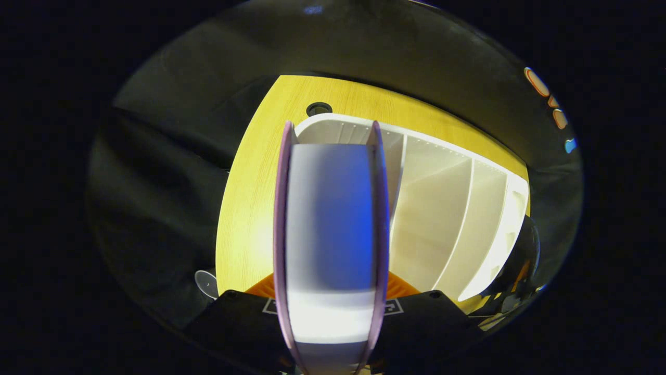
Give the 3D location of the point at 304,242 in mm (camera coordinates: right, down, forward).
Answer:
(-14, 30, 76)

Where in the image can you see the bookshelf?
[458,208]

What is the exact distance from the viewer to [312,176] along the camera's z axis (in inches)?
3.43

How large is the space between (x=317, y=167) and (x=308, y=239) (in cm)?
4.2

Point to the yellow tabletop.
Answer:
(250, 208)

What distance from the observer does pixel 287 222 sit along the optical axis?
0.260 feet

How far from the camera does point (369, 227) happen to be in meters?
0.078

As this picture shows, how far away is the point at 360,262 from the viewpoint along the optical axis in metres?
0.073

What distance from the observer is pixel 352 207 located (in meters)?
0.082

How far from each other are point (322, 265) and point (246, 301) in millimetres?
52

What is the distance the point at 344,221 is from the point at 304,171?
0.119 feet

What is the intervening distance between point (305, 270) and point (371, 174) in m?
0.066

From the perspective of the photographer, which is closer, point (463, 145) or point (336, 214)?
point (336, 214)

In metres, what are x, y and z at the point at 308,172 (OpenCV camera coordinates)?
(-0.013, -0.010, 0.088)

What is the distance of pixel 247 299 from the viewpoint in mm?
65

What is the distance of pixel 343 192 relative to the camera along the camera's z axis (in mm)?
84

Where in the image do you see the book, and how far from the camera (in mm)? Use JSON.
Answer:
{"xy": [331, 229], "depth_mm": 79}

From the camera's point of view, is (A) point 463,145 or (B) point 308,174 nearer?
(B) point 308,174

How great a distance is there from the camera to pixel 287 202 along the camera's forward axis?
0.271 ft
